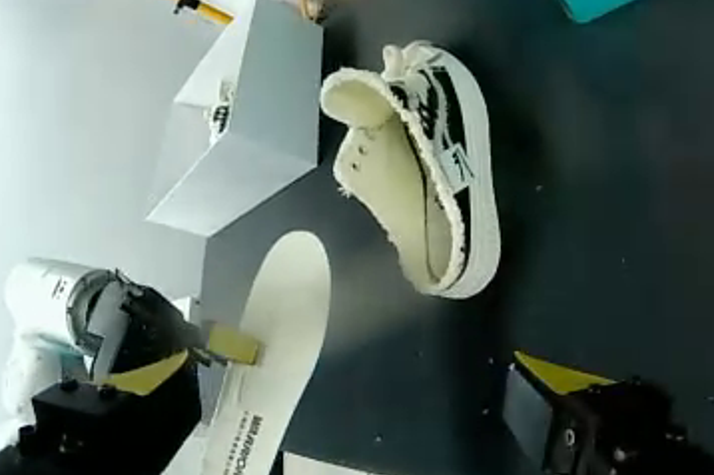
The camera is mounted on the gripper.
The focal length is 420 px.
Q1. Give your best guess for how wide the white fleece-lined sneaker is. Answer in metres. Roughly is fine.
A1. Approx. 0.13 m

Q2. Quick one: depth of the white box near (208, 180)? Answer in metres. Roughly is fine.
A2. Approx. 0.61 m

